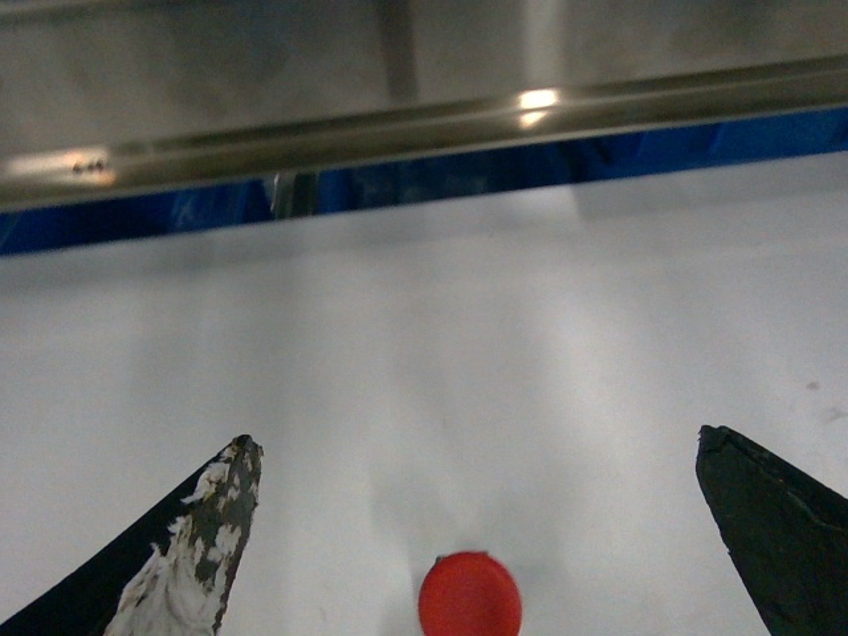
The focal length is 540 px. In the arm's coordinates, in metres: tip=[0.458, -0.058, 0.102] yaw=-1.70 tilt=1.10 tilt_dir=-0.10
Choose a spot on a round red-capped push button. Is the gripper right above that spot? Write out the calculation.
Round red-capped push button: pixel (468, 598)
Going straight down, the gripper lands at: (482, 556)
Error right in the image ≈ -0.006 m
Error up in the image ≈ -0.014 m
Image right, in the arm's axes = (cos(yaw), sin(yaw)) = (cos(-1.70), sin(-1.70)) = (-0.129, -0.992)
Image up, in the arm's axes = (-sin(yaw), cos(yaw)) = (0.992, -0.129)
Move = error right × image right + error up × image up = -0.006 × (-0.129, -0.992) + (-0.014) × (0.992, -0.129) = (-0.013, 0.008) m
New position = tip + move = (0.458, -0.058) + (-0.013, 0.008) = (0.445, -0.050) m
Distance to move = √((-0.013)² + 0.008²) = 0.015 m
Lined up (within 0.02 m)? 0.015 < 0.02, so yes
